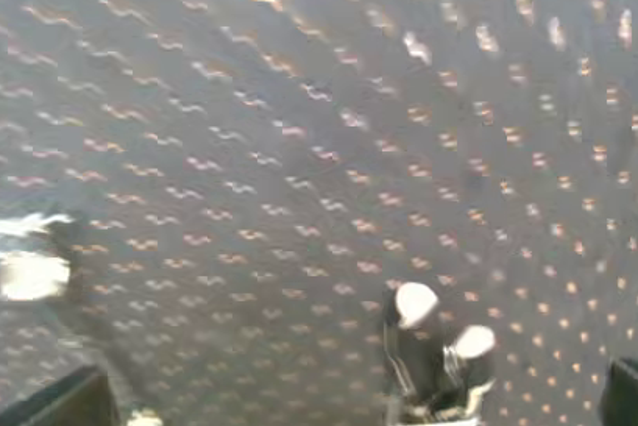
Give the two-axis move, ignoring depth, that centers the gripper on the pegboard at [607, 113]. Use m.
To aim the arm at the pegboard at [607, 113], jog it 0.098 meters to the right and 0.018 meters up.
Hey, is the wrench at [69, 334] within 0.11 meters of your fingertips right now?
no
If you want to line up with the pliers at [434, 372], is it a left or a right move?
The lateral correction needed for the pliers at [434, 372] is to the right.
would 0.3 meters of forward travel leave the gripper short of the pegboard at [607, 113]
no
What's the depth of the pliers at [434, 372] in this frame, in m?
In this image, the depth of the pliers at [434, 372] is roughly 0.288 meters.
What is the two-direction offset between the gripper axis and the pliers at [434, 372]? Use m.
Aligning the claw with the pliers at [434, 372] in the gripper's own frame takes 0.040 meters to the right and 0.137 meters down.
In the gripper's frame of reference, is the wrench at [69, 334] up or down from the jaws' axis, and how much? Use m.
The gripper's vertical error to the wrench at [69, 334], expressed in its own frame, is 0.108 meters down.
